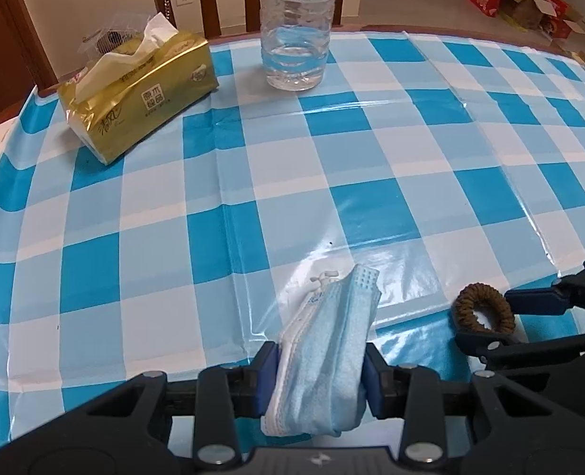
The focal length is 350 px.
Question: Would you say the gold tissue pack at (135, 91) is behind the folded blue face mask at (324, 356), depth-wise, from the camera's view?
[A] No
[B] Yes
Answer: B

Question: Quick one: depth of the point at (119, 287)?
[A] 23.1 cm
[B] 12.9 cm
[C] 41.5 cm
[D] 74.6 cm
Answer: A

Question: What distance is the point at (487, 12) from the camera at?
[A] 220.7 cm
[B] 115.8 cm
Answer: A

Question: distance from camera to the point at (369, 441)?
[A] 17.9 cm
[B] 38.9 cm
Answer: A

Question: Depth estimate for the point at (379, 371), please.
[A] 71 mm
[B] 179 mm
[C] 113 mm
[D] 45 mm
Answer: C

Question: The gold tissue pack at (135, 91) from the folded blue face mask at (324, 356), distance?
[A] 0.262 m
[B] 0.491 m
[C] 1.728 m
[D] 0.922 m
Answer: A

